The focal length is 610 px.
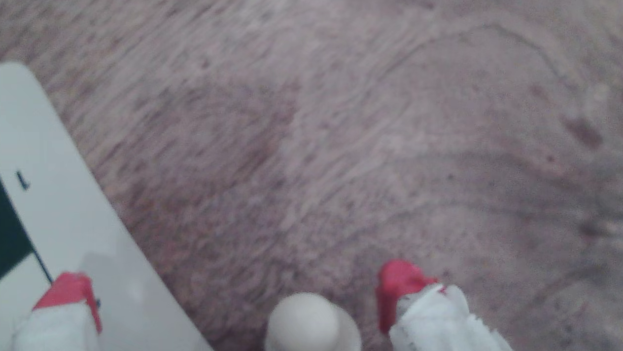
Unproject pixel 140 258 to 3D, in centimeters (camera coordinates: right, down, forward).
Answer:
(-3.7, 1.8, 12.8)

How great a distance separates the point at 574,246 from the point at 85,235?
0.359 ft

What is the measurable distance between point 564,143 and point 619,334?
47 millimetres

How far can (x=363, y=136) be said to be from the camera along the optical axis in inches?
5.37

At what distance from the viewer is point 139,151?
13.9cm

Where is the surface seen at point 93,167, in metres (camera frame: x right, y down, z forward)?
(-0.052, -0.002, 0.138)

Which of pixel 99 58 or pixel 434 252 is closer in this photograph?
pixel 434 252

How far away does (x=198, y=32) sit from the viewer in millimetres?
152

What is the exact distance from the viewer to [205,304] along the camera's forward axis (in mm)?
123

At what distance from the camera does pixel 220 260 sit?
0.417 ft

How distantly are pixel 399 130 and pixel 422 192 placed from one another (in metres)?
0.02

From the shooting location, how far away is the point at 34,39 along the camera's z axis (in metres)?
0.16

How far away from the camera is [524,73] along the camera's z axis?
14.0 cm

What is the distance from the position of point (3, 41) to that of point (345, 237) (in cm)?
11.8

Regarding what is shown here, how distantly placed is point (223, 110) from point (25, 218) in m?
0.06

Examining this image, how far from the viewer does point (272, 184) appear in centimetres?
13.3

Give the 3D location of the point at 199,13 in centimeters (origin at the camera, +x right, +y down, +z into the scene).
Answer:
(-3.0, -4.3, 15.5)

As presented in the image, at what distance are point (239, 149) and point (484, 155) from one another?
55 millimetres

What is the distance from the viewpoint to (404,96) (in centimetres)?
14.0

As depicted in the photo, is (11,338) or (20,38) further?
(20,38)

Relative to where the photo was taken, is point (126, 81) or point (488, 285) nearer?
point (488, 285)
